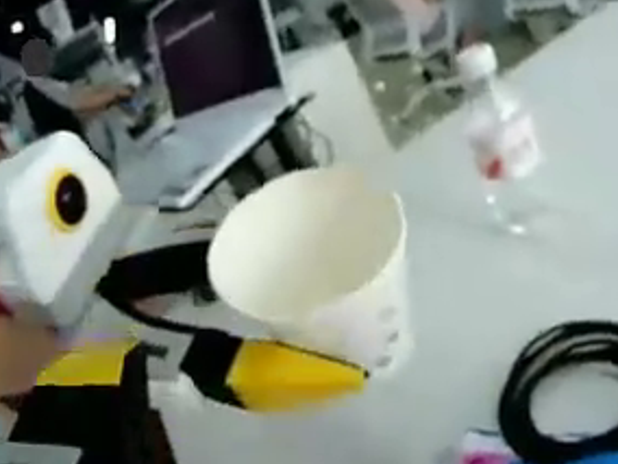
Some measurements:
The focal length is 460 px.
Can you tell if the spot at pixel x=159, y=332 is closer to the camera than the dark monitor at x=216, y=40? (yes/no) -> Yes.
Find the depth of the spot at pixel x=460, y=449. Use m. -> 0.261 metres.
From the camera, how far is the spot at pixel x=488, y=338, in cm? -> 32.2 centimetres.
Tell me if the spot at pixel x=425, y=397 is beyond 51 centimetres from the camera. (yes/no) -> No.
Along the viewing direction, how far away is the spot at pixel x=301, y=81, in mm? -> 1925 millimetres.
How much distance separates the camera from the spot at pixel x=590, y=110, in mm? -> 495 millimetres.
